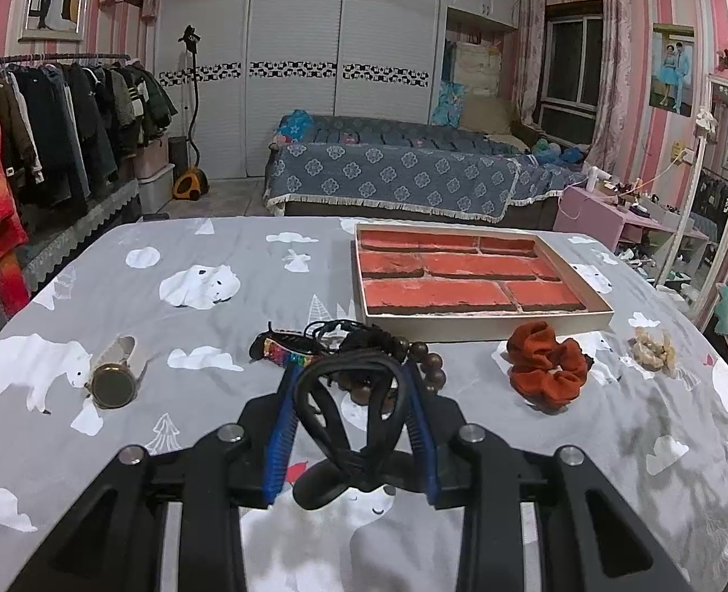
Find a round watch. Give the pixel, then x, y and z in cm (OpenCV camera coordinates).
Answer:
[113,385], at (-21.6, 8.1, 23.1)

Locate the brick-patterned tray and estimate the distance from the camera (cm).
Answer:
[488,324], 34.7 cm

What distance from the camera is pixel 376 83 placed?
9.864 feet

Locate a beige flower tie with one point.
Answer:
(654, 349)

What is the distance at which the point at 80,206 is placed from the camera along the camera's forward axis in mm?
1234

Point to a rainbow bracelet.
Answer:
(288, 346)

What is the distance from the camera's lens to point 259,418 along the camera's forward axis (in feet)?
0.267

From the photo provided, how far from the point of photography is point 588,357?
1.059 feet

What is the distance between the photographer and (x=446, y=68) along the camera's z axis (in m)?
3.054

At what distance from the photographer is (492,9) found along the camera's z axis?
255.2 cm

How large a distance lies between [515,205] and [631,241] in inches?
31.15

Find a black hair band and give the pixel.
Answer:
[349, 415]

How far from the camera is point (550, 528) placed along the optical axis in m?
0.050

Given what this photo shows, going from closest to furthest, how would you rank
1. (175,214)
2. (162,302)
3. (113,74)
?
(162,302) → (113,74) → (175,214)

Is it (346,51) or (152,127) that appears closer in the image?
(152,127)

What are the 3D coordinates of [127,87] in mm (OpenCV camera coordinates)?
(-1504, -1318, 1484)

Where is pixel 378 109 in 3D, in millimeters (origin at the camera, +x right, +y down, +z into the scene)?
(172, -1929, 3172)

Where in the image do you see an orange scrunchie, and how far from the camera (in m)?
[547, 365], 0.291 m

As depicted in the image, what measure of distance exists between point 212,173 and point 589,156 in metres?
3.581

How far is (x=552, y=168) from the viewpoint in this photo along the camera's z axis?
173.5 centimetres

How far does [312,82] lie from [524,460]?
3.619 meters

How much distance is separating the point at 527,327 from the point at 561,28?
12.865ft

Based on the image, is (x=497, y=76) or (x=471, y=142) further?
(x=497, y=76)
